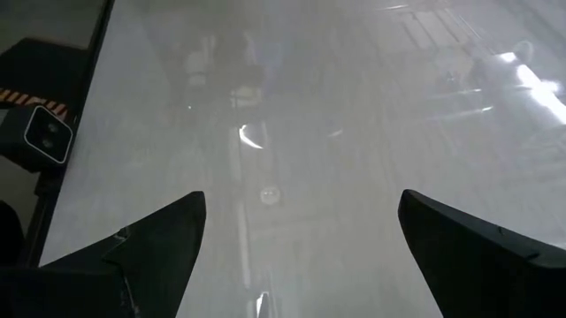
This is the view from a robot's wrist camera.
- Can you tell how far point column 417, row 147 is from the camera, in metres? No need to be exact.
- Along the camera's viewing axis, point column 417, row 147 is 0.26 m out.
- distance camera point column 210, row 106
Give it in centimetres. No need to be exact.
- The camera is separated from point column 210, row 106 by 31 cm.
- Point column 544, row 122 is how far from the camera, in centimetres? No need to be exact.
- In this image, the depth of point column 544, row 122 is roughly 27 cm.
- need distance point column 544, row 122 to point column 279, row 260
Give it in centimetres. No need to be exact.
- Taking depth into account, point column 544, row 122 and point column 279, row 260 are 28 cm apart.
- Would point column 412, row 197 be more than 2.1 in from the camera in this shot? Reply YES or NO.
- YES
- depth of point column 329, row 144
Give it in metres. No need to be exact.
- The depth of point column 329, row 144 is 0.27 m.
